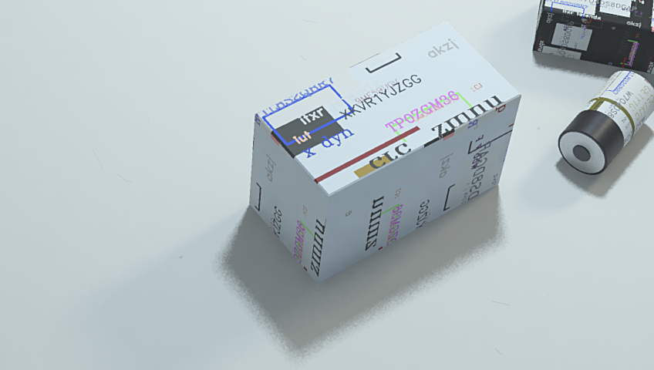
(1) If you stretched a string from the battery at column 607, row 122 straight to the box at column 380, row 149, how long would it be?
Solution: 161 mm
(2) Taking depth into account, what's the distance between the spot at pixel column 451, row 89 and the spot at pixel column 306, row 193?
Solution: That's roughly 102 mm.
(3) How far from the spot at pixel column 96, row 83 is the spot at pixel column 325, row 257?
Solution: They're about 195 mm apart.
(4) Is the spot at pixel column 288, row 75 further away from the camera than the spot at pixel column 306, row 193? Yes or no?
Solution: yes
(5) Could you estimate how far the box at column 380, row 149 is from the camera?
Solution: The box at column 380, row 149 sits about 831 mm away.
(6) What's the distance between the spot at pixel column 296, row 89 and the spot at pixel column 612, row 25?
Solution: Somewhere around 196 mm.
